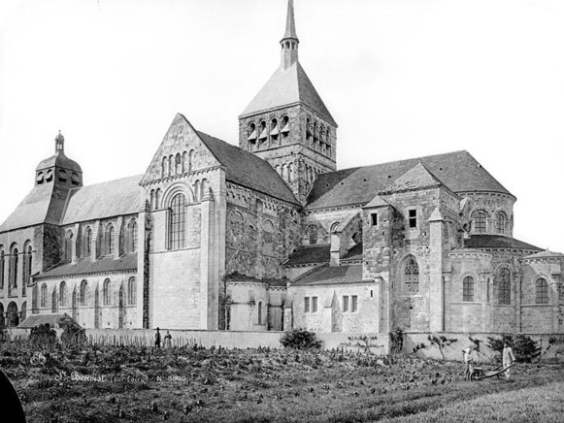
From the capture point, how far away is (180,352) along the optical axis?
28.3 m

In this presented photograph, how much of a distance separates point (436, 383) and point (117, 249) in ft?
138

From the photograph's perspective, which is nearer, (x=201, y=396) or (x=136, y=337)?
(x=201, y=396)

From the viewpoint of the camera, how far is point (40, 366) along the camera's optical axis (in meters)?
20.4

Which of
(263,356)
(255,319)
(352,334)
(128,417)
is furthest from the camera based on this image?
(255,319)

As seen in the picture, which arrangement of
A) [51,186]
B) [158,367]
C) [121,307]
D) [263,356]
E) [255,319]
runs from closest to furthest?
[158,367], [263,356], [255,319], [121,307], [51,186]

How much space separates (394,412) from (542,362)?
1842 cm

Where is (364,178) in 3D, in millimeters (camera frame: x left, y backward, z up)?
(-6846, -53547, 2699)

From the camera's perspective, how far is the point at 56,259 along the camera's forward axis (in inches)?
2588

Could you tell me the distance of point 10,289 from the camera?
6719cm

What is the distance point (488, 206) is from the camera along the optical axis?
152ft

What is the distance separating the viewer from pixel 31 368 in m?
20.0

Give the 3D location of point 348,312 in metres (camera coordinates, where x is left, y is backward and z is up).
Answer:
(-4.32, -41.65, -6.55)

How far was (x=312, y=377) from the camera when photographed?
2433cm

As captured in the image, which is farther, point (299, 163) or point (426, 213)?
point (299, 163)

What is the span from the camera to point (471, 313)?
40.2 m

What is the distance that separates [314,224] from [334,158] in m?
11.0

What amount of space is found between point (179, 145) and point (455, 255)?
21.3 m

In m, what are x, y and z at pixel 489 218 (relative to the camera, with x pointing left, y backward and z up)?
(-14.87, -46.19, -0.52)

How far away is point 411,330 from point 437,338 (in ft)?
21.5

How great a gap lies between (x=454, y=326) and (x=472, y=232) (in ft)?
29.0

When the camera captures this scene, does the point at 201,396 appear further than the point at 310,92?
No

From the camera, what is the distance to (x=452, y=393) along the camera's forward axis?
67.5 ft
